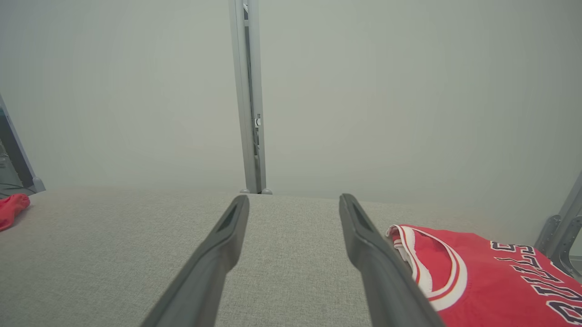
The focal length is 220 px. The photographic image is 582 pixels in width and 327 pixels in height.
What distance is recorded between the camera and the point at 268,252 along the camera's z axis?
0.296 m

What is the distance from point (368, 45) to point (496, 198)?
59.4cm

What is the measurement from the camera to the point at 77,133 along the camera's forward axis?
0.798 meters

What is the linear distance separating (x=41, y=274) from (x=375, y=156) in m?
0.725

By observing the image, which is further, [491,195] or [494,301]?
[491,195]

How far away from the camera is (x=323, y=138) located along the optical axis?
684mm

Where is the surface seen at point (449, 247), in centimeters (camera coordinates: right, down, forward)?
(19.4, 8.0, 27.2)

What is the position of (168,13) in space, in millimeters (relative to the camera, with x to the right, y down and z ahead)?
(-333, -461, 597)

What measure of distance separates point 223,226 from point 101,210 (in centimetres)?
45.1

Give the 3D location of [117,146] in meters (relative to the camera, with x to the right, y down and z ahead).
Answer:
(-0.624, -0.128, 0.795)

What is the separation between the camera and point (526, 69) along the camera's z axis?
1.726ft

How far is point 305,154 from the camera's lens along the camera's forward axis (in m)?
0.713

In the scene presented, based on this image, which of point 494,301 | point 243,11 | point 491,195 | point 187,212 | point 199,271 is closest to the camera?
point 199,271

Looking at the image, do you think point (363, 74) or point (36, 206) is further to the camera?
point (363, 74)

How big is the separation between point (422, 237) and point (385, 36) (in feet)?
1.692

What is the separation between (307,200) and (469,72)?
0.534m

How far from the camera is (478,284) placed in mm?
226

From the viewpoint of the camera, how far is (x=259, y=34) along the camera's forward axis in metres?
0.598

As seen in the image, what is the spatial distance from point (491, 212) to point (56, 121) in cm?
152.5

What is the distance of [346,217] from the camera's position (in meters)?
0.090

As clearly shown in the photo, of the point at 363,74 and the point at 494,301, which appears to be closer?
the point at 494,301

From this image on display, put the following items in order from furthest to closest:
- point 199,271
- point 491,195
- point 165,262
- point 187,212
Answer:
1. point 491,195
2. point 187,212
3. point 165,262
4. point 199,271

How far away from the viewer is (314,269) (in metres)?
0.271
